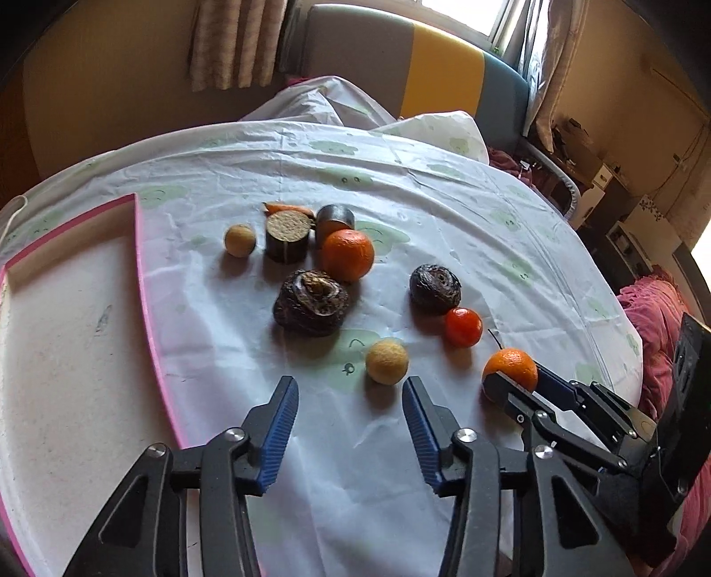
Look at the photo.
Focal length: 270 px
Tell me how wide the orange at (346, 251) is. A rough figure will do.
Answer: 0.04 m
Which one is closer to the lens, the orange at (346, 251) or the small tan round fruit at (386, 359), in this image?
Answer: the small tan round fruit
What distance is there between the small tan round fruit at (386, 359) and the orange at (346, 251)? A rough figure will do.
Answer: 0.08 m
